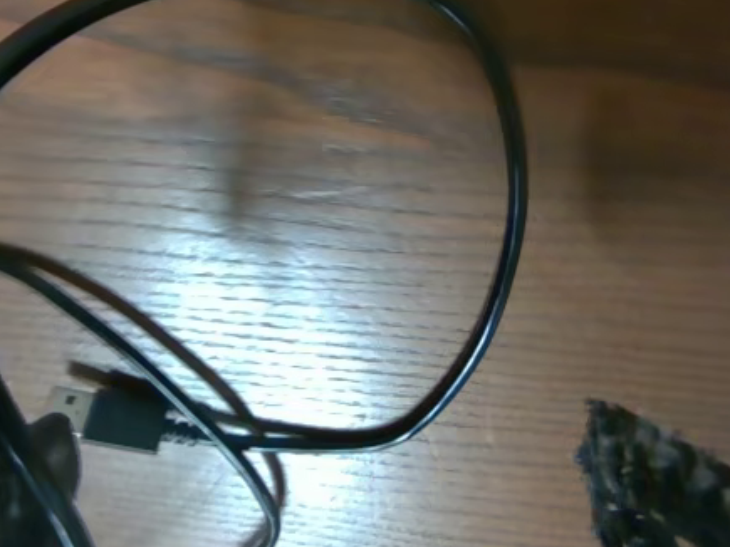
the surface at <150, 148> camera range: 5 in
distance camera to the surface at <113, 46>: 5 in
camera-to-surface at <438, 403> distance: 6 in
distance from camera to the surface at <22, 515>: 3 in
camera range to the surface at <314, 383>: 6 in
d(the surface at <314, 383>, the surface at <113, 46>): 4 in
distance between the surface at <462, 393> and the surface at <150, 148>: 4 in
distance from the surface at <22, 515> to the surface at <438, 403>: 4 in
